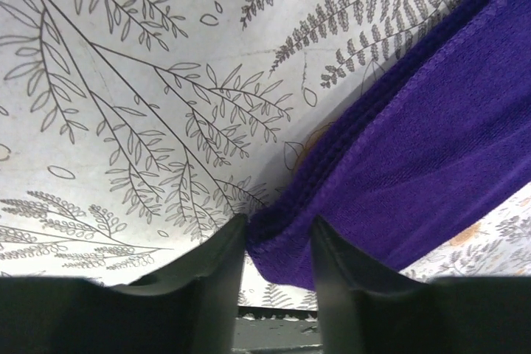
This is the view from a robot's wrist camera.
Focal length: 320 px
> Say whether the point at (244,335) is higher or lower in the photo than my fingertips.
Lower
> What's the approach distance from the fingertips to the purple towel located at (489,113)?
1.7in
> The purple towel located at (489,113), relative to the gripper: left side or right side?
Right
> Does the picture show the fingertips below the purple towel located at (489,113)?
Yes
